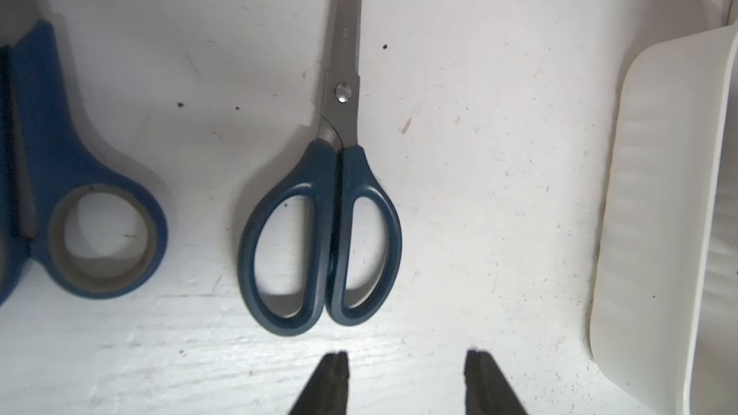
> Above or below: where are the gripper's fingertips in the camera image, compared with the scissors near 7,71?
Below.
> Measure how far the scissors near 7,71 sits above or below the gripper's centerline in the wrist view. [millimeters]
59 up
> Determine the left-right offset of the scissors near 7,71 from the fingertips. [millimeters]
112 left
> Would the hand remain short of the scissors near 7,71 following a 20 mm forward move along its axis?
Yes.
